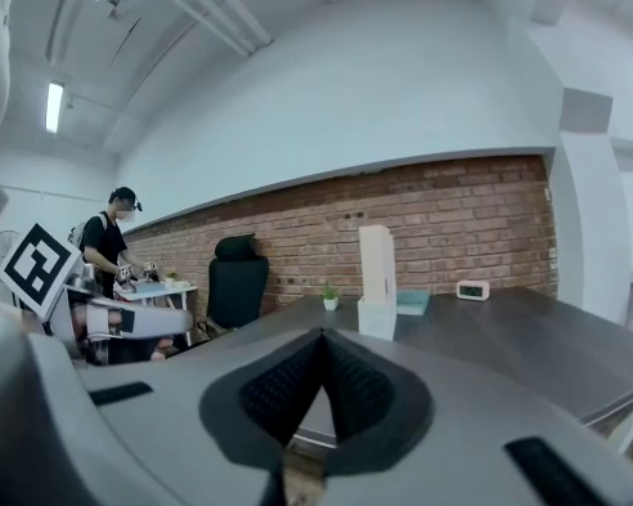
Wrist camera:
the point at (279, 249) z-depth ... 1207 millimetres
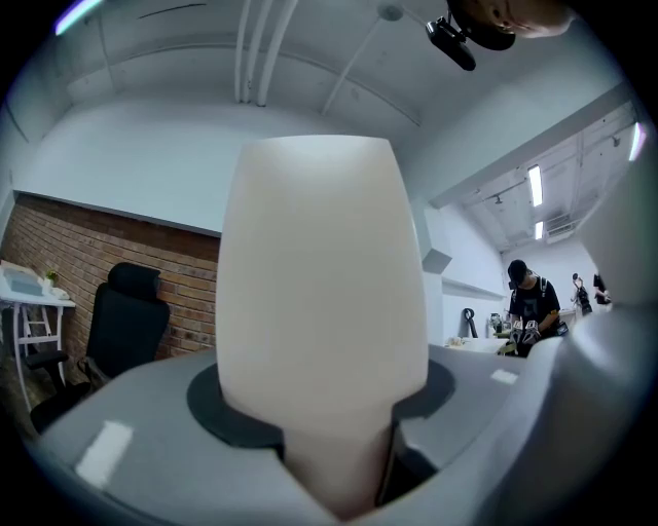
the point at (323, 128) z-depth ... 1254 millimetres
